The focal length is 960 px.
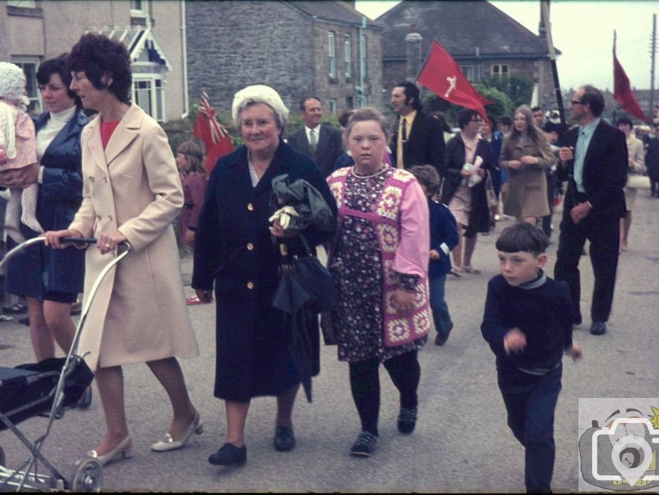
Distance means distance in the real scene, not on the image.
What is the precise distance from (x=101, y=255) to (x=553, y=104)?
48654 mm

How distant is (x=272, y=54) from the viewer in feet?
141

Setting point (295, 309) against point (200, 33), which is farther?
point (200, 33)

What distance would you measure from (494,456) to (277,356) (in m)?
1.25

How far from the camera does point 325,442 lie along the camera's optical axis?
530cm

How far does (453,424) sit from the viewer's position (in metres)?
5.58

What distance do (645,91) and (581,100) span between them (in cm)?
6996

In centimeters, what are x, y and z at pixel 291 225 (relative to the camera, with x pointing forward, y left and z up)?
(455, 18, 11)

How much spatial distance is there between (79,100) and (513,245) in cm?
290

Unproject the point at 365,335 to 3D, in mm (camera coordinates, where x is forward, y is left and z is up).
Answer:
(5032, -187, -461)

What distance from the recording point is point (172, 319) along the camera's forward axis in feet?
16.0

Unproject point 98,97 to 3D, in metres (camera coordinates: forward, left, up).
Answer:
(4.80, 1.16, 0.75)

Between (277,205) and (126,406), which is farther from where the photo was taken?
(126,406)

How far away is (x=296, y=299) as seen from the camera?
183 inches

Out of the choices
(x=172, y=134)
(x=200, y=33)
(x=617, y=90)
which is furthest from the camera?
(x=200, y=33)

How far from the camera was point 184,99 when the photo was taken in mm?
34003

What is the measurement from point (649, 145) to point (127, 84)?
68.7 feet

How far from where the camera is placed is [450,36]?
56541mm

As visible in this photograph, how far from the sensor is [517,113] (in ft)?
36.2

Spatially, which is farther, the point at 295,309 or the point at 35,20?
the point at 35,20

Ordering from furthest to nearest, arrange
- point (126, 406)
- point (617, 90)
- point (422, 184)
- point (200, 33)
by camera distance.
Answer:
point (200, 33) → point (617, 90) → point (422, 184) → point (126, 406)

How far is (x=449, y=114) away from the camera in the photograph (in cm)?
3543

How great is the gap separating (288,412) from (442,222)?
2503mm
